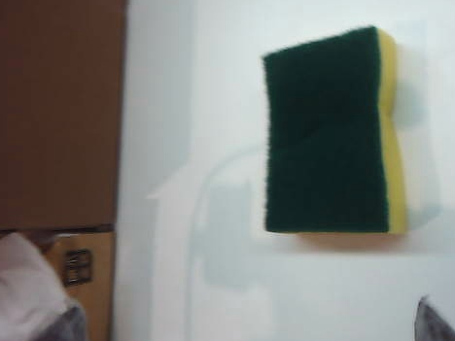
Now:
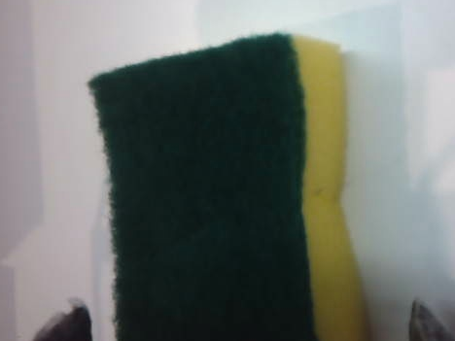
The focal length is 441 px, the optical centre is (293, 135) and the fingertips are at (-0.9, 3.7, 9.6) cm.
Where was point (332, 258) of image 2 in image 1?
[389, 146]
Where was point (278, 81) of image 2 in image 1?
[370, 47]
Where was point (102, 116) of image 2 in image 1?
[268, 74]
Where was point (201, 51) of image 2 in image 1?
[329, 37]
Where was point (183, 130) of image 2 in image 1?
[315, 77]
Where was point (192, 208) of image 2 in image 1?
[317, 116]
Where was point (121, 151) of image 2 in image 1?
[277, 91]
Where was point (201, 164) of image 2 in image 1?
[324, 93]
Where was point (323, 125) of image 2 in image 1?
[387, 73]
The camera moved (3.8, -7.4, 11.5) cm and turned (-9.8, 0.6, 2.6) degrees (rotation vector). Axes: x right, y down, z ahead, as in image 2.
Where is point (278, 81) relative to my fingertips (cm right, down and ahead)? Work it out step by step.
Same point in image 1: (370, 47)
Lens distortion: small
Without the rotation = (370, 47) rotated by (9.8, -0.6, -2.6) degrees = (363, -38)
Shift in y = -38 − 81 = -119 px
Pixels from centre = -38 − 135 = -173 px
Depth = (focal length × move down − pixels from centre × move ahead) / shift = (441 × (-7.4) − (-173) × 11.5) / (-119) = (-3263.4 − (-1989.5)) / (-119) = -1273.9 / (-119) = 10.7 cm
Right of the camera = (x − centre x) × depth / focal length = (278 − 293) × 10.7 / 441 = -0.4 cm
Down from the camera = (y − centre y) × depth / focal length = (81 − 135) × 10.7 / 441 = -1.3 cm
Offset = (right, down, depth) − fingertips = (-0.4, -1.3, 10.7) − (-0.9, 3.7, 9.6) = (0.5, -5.0, 1.1) cm
Between the fingers? no
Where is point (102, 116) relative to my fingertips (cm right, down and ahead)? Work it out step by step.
Same point in image 1: (268, 74)
Lens distortion: small
Without the rotation = (268, 74) rotated by (9.8, -0.6, -2.6) degrees = (258, -4)
Shift in x = 258 − 102 = 156 px
Pixels from centre = 258 − 293 = -35 px
Depth = (focal length × move right − pixels from centre × move ahead) / shift = (441 × 3.8 − (-35) × 11.5) / 156 = (1675.8 − (-402.5)) / 156 = 2078.3 / 156 = 13.3 cm
Right of the camera = (x − centre x) × depth / focal length = (102 − 293) × 13.3 / 441 = -5.8 cm
Down from the camera = (y − centre y) × depth / focal length = (116 − 135) × 13.3 / 441 = -0.6 cm
Offset = (right, down, depth) − fingertips = (-5.8, -0.6, 13.3) − (-0.9, 3.7, 9.6) = (-4.9, -4.3, 3.7) cm
Between the fingers? no
